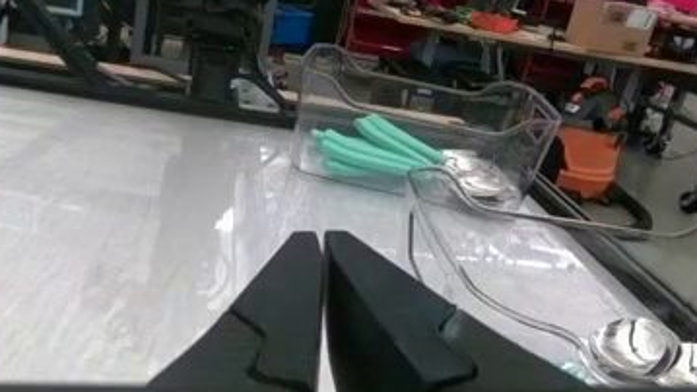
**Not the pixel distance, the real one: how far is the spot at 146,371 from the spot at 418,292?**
Straight line: 28.5 centimetres.

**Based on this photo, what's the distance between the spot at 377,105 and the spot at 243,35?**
Just about 17.5 centimetres.

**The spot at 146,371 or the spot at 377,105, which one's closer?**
The spot at 146,371, by the look of it.

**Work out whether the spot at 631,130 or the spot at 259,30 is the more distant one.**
The spot at 631,130 is the more distant one.

